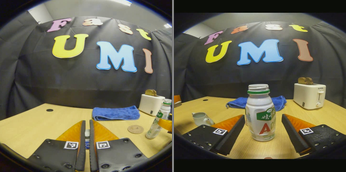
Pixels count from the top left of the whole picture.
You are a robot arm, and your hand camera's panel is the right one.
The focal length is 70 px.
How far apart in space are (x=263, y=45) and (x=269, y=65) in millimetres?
201

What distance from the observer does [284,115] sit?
0.126 metres

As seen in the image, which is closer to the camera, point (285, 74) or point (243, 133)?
point (243, 133)

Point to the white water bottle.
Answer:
[260,114]

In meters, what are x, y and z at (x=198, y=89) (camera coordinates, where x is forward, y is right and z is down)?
(0.600, -0.711, 0.017)

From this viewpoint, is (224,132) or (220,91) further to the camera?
(220,91)

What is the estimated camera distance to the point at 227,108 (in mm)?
416

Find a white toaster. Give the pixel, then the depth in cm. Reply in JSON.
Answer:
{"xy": [309, 95], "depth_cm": 32.7}

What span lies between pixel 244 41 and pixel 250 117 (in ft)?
2.192

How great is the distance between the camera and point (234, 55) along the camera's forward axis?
0.552 meters

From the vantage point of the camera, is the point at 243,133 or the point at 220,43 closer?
the point at 243,133

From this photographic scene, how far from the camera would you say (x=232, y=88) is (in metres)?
0.618

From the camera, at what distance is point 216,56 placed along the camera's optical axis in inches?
22.88

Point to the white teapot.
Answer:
(200, 118)

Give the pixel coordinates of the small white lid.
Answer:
(177, 104)

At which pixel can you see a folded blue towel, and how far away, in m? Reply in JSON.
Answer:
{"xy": [279, 102], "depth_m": 0.449}

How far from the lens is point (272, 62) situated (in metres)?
0.519

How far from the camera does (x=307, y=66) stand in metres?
0.471

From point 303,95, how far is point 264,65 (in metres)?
0.369

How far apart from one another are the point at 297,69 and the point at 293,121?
0.511 meters

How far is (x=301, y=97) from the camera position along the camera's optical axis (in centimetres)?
40.2

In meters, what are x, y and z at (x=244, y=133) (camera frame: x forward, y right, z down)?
(0.183, -0.051, 0.177)
